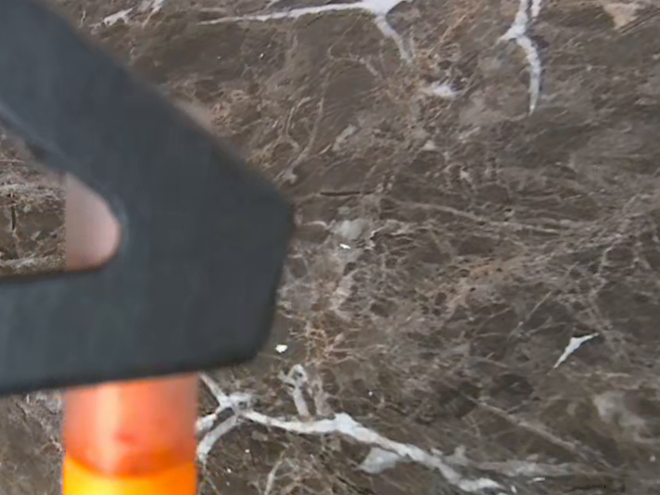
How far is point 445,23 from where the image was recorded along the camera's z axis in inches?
13.81

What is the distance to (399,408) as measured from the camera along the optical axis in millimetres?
251

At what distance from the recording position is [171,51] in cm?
36.9

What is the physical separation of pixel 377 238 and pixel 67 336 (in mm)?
243

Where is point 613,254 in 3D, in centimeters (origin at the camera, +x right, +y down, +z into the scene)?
(9.8, 0.4, 27.9)

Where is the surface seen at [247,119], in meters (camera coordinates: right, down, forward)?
(-0.044, -0.062, 0.334)

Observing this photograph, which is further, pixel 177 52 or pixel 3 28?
pixel 177 52

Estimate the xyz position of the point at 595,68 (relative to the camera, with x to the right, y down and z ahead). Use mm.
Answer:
(106, -71, 327)

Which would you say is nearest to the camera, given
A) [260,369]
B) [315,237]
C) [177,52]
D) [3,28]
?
[3,28]

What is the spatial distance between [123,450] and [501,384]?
0.691 ft

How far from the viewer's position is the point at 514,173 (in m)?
0.302

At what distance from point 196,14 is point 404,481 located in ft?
0.904

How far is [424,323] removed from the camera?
0.882 ft

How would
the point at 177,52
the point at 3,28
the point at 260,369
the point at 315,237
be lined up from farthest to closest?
the point at 177,52 → the point at 315,237 → the point at 260,369 → the point at 3,28

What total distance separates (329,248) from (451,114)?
0.272 ft

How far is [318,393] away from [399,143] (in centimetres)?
11.9

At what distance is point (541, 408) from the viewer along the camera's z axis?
25.0cm

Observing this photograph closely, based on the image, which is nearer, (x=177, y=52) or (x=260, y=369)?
(x=260, y=369)

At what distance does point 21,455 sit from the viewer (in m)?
0.246

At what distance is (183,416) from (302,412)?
192mm

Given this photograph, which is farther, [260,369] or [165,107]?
[260,369]

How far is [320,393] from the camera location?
255 mm

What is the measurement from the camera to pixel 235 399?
0.837ft
